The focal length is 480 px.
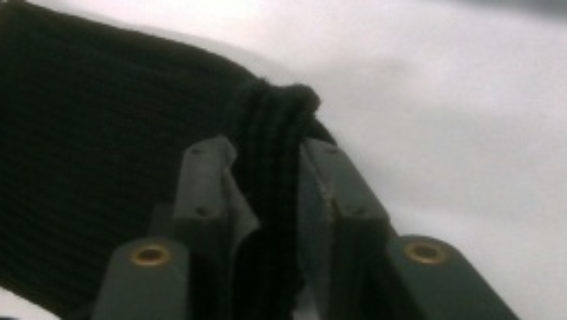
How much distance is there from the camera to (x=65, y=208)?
12.1 cm

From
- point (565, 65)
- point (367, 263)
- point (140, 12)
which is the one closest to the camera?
point (367, 263)

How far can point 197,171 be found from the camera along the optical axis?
0.274 feet

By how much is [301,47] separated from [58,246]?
8.5cm

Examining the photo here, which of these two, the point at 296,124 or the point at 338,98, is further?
the point at 338,98

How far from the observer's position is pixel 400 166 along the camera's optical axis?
12.8 cm

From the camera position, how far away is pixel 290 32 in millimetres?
136

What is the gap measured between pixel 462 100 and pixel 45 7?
13.1 cm

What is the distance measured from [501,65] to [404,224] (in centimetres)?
4.5

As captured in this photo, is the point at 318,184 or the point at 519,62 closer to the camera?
the point at 318,184

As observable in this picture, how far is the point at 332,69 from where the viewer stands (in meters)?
0.13

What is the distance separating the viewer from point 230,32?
0.14 metres

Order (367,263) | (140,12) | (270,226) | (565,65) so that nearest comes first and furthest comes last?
(367,263)
(270,226)
(565,65)
(140,12)

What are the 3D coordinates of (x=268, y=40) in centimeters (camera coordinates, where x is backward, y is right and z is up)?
(-13.8, -0.5, 3.4)

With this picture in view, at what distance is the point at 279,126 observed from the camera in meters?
0.10

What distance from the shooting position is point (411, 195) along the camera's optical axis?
12.7 cm

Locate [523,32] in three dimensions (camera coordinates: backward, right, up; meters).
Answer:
(-0.124, 0.057, 0.031)

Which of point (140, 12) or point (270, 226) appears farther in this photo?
point (140, 12)

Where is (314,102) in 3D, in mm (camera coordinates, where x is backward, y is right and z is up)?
(-104, 6, 12)

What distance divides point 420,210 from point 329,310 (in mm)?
57

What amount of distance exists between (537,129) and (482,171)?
0.02 m

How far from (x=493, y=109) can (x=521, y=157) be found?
13mm

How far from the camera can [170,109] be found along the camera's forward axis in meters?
0.12
